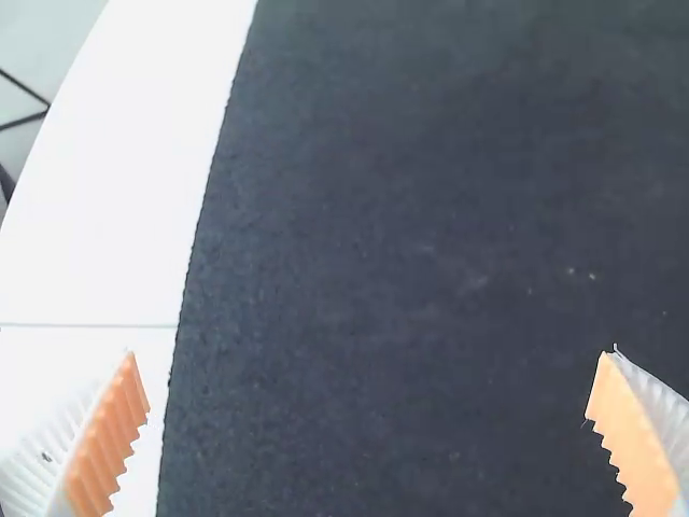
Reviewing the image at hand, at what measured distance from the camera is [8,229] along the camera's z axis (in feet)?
1.73

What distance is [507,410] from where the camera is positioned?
36.6cm

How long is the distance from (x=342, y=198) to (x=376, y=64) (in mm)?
167

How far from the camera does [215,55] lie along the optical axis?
60.2 cm

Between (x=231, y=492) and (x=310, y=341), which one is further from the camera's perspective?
(x=310, y=341)

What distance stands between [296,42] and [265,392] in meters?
0.37

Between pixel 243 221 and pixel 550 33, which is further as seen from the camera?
pixel 550 33

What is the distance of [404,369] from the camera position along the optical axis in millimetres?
389

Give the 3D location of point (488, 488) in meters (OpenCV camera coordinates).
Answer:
(0.073, 0.136, 0.342)

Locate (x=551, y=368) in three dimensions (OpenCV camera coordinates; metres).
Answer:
(0.120, 0.066, 0.376)

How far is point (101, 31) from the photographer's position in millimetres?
695

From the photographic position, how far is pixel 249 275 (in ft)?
1.44

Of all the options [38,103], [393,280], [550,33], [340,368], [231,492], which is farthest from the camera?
[38,103]

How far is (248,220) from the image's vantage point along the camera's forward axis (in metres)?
0.47

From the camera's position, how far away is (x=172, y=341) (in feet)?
1.41

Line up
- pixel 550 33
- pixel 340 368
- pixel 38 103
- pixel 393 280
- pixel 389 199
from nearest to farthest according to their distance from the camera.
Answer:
pixel 340 368 → pixel 393 280 → pixel 389 199 → pixel 550 33 → pixel 38 103

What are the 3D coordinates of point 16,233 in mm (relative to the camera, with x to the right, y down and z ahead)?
(-375, -38, 521)

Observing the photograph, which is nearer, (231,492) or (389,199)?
(231,492)

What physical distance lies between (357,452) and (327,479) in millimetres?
26

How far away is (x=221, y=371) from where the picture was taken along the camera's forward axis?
0.40m

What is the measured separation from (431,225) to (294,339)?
5.20 inches

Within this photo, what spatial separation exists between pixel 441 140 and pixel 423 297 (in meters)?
0.15

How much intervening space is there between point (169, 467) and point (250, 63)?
406mm
